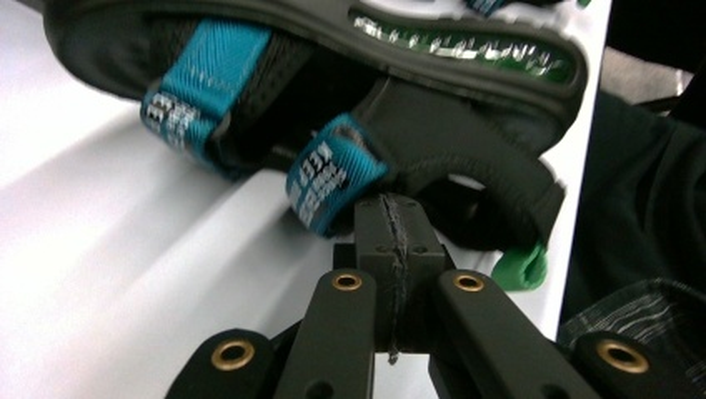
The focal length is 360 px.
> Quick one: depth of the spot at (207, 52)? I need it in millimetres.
114
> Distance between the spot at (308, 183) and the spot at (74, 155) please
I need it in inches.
4.7
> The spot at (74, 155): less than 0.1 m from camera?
No.
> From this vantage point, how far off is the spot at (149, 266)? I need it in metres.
0.141
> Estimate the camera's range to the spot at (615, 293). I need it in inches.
8.8
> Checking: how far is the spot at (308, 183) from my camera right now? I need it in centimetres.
12.5
